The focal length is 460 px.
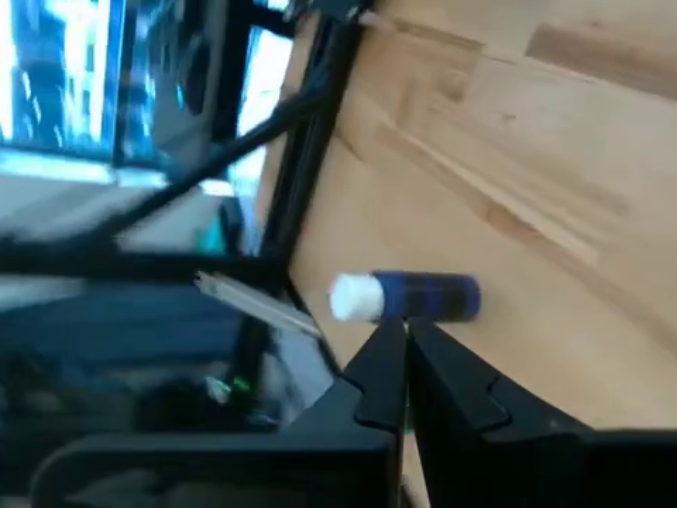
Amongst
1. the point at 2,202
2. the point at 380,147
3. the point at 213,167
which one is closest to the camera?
the point at 380,147

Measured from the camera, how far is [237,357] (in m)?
0.697

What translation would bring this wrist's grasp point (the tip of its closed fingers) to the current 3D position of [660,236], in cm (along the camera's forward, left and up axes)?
(9.6, -13.4, 2.7)

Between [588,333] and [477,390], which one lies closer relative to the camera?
[477,390]

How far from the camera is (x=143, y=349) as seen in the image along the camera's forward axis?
2606mm

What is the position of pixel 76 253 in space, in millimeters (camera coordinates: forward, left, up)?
(463, 256, 1)

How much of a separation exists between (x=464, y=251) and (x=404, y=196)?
87 millimetres

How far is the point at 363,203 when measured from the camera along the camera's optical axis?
1.441ft

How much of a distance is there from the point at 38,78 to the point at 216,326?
1932 millimetres

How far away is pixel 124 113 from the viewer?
323.8 centimetres

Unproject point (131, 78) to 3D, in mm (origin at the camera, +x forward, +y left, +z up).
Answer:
(3156, 1386, 1183)

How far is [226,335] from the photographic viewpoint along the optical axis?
2853 mm

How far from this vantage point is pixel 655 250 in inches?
8.12

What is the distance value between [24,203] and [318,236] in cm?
332.5

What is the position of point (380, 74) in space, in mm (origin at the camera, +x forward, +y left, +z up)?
(425, -40, 168)

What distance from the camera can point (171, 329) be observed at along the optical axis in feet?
9.165

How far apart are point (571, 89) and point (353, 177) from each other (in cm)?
24.1

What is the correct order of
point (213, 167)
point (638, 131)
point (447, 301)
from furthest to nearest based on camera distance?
point (213, 167) → point (447, 301) → point (638, 131)

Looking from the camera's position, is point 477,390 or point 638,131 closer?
point 477,390

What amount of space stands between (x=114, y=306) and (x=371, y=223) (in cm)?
285.1

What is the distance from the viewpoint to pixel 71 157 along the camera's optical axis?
3252 mm

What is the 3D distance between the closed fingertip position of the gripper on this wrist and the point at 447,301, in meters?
0.187

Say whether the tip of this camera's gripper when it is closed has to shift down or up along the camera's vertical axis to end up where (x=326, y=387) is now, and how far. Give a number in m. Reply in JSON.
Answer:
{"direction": "down", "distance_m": 0.123}

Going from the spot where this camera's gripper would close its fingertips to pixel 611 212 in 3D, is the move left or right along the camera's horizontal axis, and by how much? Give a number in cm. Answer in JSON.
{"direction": "right", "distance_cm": 12.3}

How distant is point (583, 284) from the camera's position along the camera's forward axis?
238 millimetres

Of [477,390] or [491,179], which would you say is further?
[491,179]

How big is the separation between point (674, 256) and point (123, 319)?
298.5 cm
